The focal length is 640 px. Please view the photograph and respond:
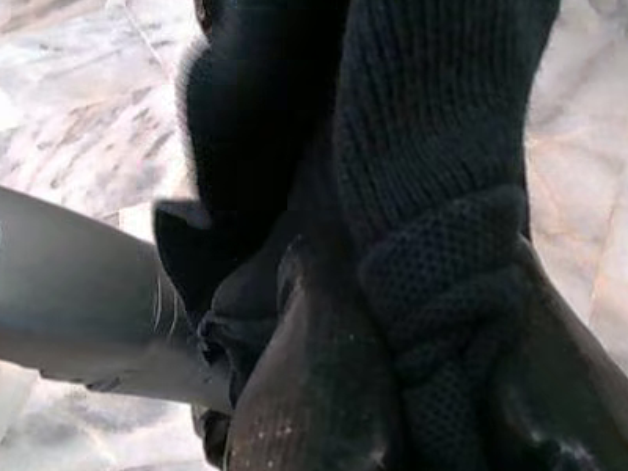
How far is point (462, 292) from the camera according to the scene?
0.196ft

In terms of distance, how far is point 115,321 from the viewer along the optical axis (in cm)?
31.3

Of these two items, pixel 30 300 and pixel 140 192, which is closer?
pixel 30 300

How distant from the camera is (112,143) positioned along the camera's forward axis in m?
1.287

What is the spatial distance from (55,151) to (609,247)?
41.48 inches

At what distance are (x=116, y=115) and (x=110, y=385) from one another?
3.526ft

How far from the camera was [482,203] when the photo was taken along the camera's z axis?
0.061 m

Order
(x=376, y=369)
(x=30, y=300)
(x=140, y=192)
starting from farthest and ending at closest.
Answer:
(x=140, y=192) → (x=30, y=300) → (x=376, y=369)

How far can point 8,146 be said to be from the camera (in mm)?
1334

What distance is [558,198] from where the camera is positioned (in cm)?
103.6

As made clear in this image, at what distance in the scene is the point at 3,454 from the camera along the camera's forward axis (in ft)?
3.148

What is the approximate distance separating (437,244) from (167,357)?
301mm

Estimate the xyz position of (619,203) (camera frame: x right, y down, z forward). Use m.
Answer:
(0.496, -0.052, 1.007)

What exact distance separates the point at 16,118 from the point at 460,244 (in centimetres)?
148.7

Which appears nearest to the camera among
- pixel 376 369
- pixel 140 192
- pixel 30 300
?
pixel 376 369

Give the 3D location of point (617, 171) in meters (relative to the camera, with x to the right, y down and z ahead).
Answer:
(0.509, -0.106, 1.042)

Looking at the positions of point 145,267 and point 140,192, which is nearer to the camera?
point 145,267

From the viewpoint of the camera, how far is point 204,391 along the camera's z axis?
0.381 m

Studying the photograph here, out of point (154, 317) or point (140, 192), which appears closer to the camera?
point (154, 317)

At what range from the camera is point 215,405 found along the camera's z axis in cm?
41.5

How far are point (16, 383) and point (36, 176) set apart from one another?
0.440 meters

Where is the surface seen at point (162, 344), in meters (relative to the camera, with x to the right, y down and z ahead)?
(-0.080, 0.058, 0.333)

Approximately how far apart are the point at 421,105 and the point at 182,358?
306 mm
